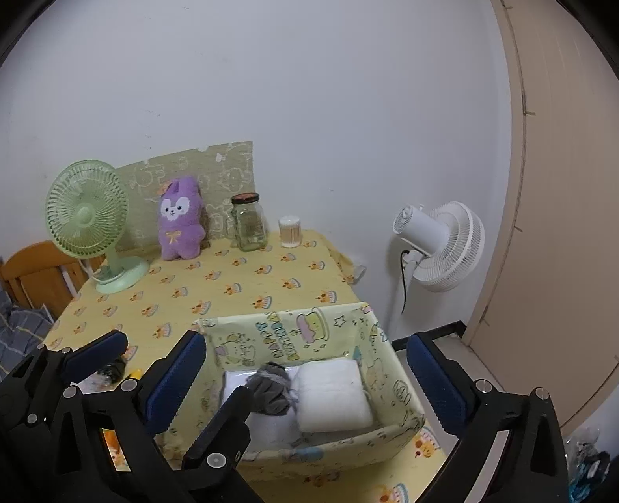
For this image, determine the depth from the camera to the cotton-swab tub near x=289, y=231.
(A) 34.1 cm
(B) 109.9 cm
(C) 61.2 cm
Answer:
C
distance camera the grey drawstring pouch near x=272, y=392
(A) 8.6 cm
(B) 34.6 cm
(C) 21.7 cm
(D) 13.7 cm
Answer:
C
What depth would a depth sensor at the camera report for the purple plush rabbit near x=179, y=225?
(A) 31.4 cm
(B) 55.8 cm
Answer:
B
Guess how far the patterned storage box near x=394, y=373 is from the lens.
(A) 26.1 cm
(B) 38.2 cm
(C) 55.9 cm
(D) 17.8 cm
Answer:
D
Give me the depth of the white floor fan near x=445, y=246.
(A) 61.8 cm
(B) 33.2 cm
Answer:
A
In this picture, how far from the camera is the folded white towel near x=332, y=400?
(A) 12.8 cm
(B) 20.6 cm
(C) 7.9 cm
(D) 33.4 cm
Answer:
B
